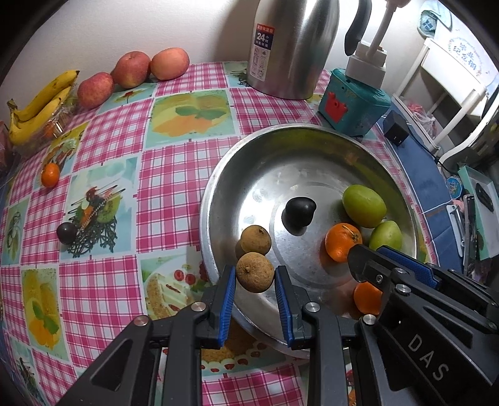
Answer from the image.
Judging by the image, how wide do you think the brown round fruit at column 253, row 268 is (centimeters)? Just the number.
Answer: 2.6
Hey, which is nearer the camera, the teal box or the brown round fruit at column 253, row 268?
Answer: brown round fruit
Work out how far the steel bowl is from the camera's viewpoint. I need it in centimeters. Just the number.
Answer: 20.2
